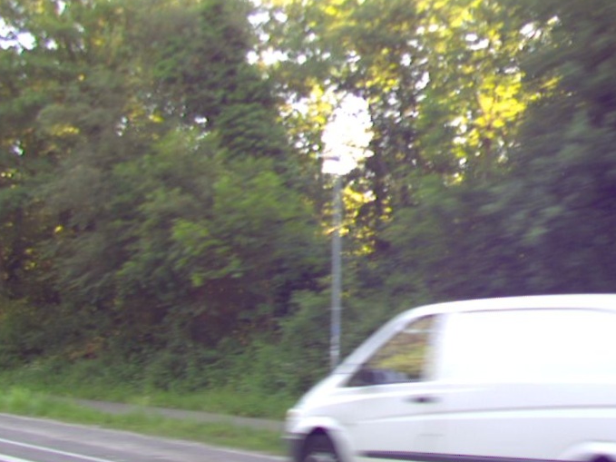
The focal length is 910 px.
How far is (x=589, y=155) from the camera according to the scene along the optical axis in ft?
48.6

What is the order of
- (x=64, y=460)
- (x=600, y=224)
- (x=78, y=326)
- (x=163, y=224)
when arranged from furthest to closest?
(x=78, y=326) → (x=163, y=224) → (x=600, y=224) → (x=64, y=460)

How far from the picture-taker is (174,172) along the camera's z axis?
969 inches

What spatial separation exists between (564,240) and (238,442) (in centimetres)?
629

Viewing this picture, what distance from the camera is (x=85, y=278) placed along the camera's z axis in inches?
1120

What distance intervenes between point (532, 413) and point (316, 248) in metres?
16.5

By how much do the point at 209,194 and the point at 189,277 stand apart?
7.62 feet

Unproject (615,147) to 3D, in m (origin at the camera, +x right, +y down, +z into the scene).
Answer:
(5.60, -1.53, 16.01)

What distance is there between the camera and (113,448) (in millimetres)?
14086

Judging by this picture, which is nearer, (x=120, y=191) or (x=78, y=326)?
(x=120, y=191)

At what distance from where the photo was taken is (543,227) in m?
15.1

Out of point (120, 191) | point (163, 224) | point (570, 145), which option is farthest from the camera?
point (120, 191)

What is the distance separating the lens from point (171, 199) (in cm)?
2359

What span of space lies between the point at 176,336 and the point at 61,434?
860cm

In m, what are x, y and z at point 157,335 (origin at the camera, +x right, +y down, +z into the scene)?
(-4.20, 2.97, 27.57)

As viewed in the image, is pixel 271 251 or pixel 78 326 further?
pixel 78 326

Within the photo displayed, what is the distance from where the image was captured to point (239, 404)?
67.3ft

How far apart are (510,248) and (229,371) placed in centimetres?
831

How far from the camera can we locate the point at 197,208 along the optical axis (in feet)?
79.4

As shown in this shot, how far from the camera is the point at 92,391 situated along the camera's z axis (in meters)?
27.9

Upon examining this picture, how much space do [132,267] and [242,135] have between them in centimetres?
482

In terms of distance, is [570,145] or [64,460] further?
[570,145]

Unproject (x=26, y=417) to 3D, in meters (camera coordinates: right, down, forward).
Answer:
(-5.62, 3.77, 20.01)
